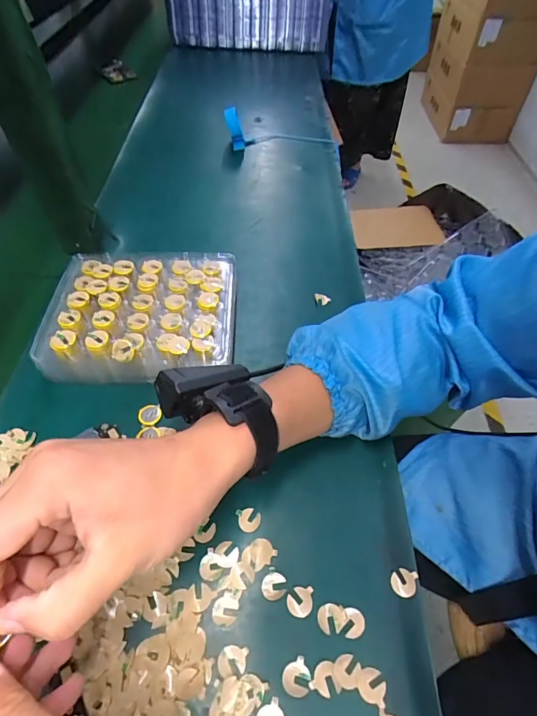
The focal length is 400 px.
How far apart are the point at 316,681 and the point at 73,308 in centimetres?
34.9

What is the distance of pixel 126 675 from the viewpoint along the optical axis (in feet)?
0.807

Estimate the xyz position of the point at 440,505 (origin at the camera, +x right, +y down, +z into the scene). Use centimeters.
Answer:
(21.1, 18.1, 48.5)

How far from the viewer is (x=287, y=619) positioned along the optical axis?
268 mm

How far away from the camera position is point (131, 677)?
0.243 m

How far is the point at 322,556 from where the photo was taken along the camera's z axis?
293 mm

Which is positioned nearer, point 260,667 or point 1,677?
point 1,677

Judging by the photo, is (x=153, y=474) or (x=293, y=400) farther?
(x=293, y=400)

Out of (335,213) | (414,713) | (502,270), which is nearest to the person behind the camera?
(414,713)

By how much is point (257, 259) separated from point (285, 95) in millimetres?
563

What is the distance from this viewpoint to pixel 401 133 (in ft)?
6.965

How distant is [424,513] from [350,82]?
179.3 centimetres

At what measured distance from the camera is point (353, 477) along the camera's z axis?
12.97 inches

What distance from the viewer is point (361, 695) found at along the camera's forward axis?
0.801ft

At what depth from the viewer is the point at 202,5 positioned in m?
0.815

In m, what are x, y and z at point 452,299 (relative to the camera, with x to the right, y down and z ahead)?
(0.151, -0.049, 0.326)

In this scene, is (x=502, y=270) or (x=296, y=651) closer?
(x=296, y=651)

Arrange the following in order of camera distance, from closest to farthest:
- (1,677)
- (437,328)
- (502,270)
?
(1,677) → (502,270) → (437,328)

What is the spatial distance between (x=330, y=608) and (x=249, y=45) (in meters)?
1.127

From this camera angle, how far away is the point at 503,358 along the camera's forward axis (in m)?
0.301

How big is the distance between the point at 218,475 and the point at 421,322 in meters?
0.205

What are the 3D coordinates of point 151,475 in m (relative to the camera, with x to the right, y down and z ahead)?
(-0.061, 0.061, 0.206)

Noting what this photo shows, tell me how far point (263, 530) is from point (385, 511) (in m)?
0.098
